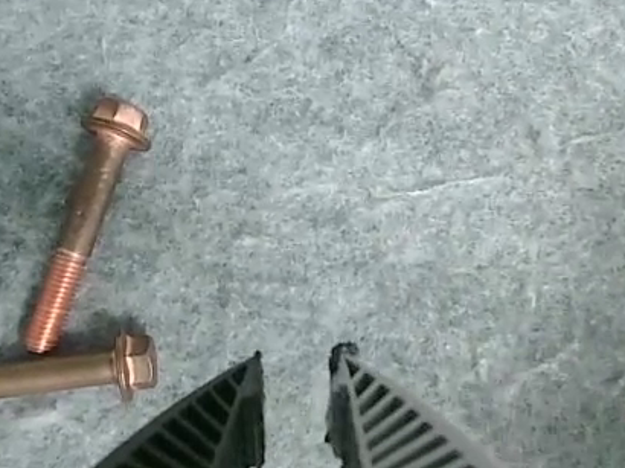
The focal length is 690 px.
Operator: From the camera, how far is pixel column 83, row 349? Use a full sentence.
Robot: The estimated depth of pixel column 83, row 349 from the camera is 20 cm.
Operator: distance from camera to pixel column 66, row 57? Use a full sentence.
Robot: The depth of pixel column 66, row 57 is 21 cm.
Operator: depth of pixel column 508, row 142
Use a full sentence.
Robot: From the lens, pixel column 508, row 142 is about 24 cm away.
Operator: Pixel column 368, row 293 — depth? Use a full sentence.
Robot: Measured from the camera, pixel column 368, row 293 is 22 cm away.
Operator: Guess how far pixel column 573, row 348 is from the lens. Use a full sentence.
Robot: The distance from the camera to pixel column 573, row 348 is 23 cm.
Operator: What's the depth of pixel column 304, row 227 in this frame? Use a full sentence.
Robot: The distance from the camera to pixel column 304, row 227 is 22 cm.
Operator: Give the 3D distance separating pixel column 573, row 348 and pixel column 83, row 349. Use a full sentence.
Robot: The direct distance between pixel column 573, row 348 and pixel column 83, row 349 works out to 16 cm.
Operator: What distance is pixel column 407, row 252 from the camera at? Use a full sentence.
Robot: Relative to the camera, pixel column 407, row 252 sits at a depth of 22 cm.
